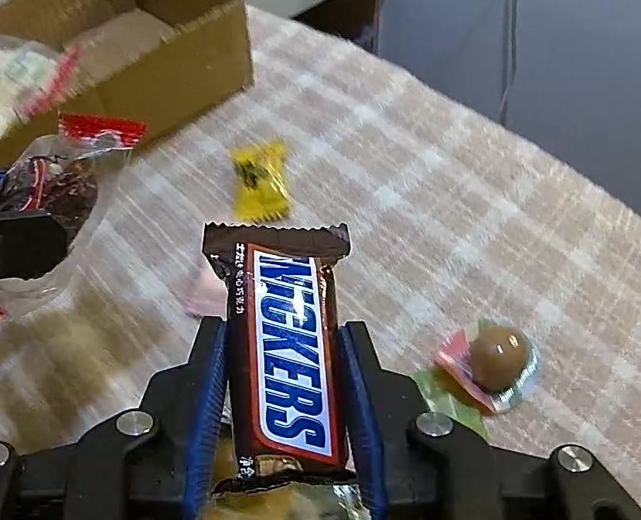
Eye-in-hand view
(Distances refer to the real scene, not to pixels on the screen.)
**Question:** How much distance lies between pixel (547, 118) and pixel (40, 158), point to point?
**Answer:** 0.703m

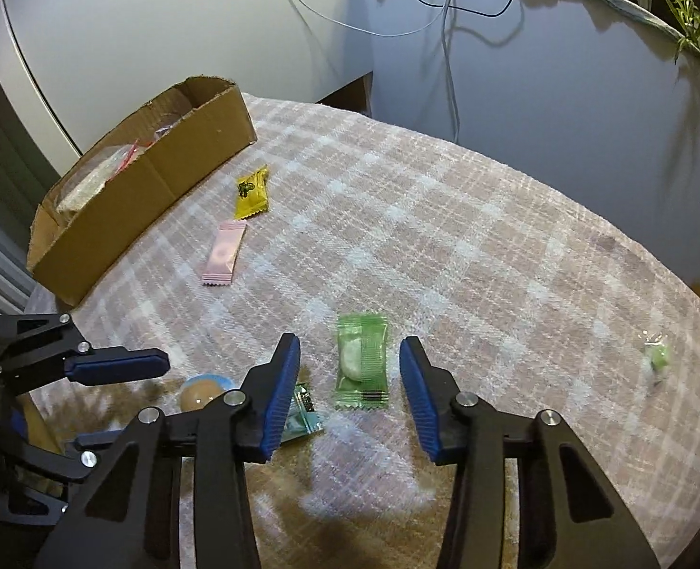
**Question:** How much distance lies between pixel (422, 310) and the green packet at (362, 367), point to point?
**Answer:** 0.043m

